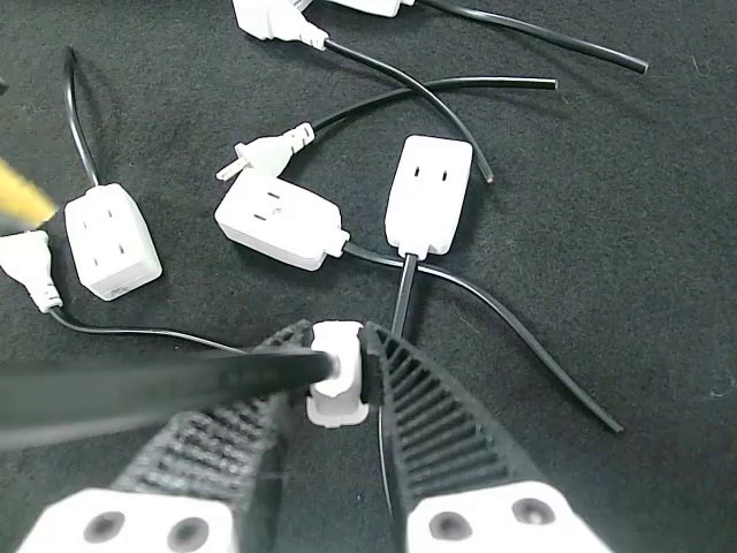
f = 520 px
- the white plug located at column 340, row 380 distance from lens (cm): 12.2
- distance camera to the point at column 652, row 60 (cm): 25.2
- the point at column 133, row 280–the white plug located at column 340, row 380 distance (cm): 14.3
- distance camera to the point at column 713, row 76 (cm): 24.4
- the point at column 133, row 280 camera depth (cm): 22.7
